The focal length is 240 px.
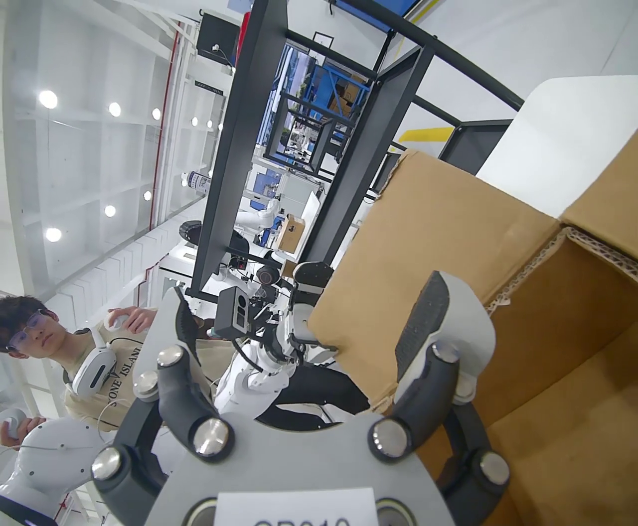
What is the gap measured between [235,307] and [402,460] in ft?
0.96

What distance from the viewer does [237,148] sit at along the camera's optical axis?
56.2 cm

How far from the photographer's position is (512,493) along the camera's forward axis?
21.6 centimetres

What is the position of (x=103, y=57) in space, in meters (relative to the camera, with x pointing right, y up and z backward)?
(-3.023, 2.957, -3.167)

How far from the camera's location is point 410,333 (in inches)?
3.60

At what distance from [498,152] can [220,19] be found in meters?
3.19

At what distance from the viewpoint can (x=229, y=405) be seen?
45.6 centimetres

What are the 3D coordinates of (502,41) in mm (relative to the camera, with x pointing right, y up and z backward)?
(1127, 1284, -1252)

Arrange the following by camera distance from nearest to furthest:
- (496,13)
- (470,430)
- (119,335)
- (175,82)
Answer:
1. (470,430)
2. (119,335)
3. (496,13)
4. (175,82)

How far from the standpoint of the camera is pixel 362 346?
241 millimetres

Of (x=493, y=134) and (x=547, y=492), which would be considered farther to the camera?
(x=493, y=134)

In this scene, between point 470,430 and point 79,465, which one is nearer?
point 470,430

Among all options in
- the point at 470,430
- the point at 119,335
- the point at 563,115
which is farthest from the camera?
the point at 119,335

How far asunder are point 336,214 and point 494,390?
1.642 ft

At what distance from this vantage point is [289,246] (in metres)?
1.66

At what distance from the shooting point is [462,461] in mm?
66

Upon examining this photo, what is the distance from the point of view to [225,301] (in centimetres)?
32.6

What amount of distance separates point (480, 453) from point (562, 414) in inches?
10.37

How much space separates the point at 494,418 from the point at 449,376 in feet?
0.96

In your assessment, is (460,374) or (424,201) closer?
(460,374)

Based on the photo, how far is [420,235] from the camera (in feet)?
0.65

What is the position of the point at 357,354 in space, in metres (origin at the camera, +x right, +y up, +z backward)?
(0.046, -0.099, -0.245)
